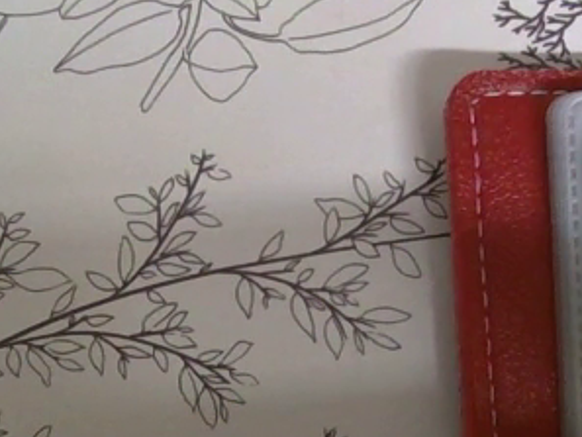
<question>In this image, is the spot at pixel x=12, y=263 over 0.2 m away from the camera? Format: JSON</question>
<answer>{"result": false}</answer>
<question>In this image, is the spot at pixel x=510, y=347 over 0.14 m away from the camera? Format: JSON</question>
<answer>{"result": false}</answer>
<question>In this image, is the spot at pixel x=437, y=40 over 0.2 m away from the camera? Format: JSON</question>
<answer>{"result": false}</answer>
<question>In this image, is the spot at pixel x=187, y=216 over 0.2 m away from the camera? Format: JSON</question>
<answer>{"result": false}</answer>
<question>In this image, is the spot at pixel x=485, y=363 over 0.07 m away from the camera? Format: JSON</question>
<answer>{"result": true}</answer>
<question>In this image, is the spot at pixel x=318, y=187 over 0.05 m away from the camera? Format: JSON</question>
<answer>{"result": true}</answer>
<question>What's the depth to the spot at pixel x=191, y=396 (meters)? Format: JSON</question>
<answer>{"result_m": 0.100}</answer>
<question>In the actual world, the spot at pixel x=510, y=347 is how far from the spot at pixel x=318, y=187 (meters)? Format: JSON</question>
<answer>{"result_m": 0.032}</answer>
